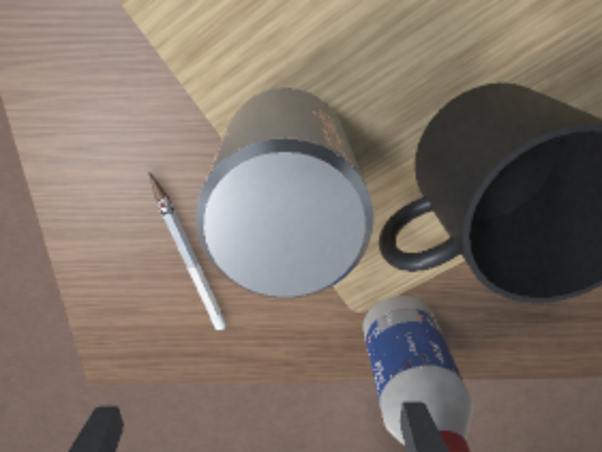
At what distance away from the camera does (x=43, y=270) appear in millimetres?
1324

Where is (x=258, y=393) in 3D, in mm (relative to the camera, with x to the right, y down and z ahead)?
(-144, 560, 1555)

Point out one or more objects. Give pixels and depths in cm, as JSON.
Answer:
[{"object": "bottle", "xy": [418, 373], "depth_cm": 27.4}, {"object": "mug", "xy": [538, 202], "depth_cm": 30.0}, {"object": "pencil", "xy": [187, 253], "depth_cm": 31.5}, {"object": "can", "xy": [283, 198], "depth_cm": 18.8}]

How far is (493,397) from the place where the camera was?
1589 mm

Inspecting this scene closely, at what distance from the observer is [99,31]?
26.1 cm

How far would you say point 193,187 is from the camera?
30.3 cm

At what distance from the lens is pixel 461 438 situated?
0.250 meters

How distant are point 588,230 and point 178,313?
26.6cm

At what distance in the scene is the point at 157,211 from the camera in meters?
0.310

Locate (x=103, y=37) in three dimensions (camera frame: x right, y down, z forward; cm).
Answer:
(-10.9, -10.3, 26.3)

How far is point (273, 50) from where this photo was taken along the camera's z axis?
268 millimetres

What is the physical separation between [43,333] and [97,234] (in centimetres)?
132.6

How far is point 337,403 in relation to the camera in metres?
1.586
